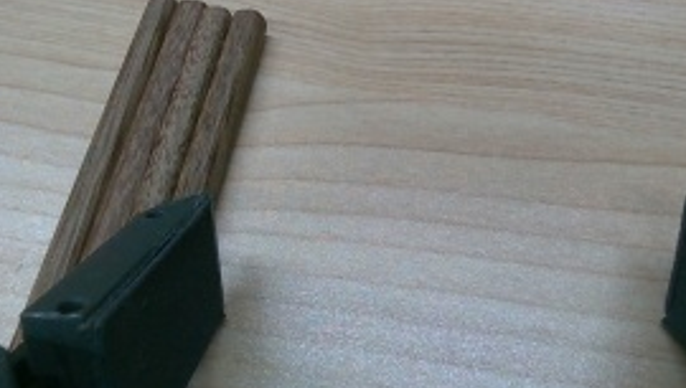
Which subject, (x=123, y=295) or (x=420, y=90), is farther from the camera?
(x=420, y=90)

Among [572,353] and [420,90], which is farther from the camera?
[420,90]

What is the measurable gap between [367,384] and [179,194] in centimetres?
5.0

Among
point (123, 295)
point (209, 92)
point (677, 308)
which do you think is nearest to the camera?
point (123, 295)

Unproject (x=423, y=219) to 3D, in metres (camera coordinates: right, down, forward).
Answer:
(0.016, 0.005, 0.109)

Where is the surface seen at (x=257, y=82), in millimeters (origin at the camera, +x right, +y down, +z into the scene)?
(-19, -26, 128)

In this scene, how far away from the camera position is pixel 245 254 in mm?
108

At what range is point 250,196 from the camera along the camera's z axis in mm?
114

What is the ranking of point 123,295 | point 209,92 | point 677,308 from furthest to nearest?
point 209,92 > point 677,308 > point 123,295

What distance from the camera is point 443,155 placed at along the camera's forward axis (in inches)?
4.52

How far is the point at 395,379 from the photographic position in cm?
9.5

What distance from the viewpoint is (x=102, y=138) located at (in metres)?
0.12

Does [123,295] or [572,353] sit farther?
[572,353]

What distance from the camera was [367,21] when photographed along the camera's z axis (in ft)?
0.44

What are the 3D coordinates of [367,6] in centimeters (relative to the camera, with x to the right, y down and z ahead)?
(0.6, -4.7, 13.6)

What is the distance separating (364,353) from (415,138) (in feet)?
0.15

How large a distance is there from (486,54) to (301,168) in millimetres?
51

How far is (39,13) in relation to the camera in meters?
0.14

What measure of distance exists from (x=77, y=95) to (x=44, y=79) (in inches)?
0.40

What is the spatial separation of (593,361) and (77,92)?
0.402 ft

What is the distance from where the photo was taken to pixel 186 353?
0.08m

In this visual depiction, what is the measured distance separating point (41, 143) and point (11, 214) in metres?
0.02

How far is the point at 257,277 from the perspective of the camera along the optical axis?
10.6 cm
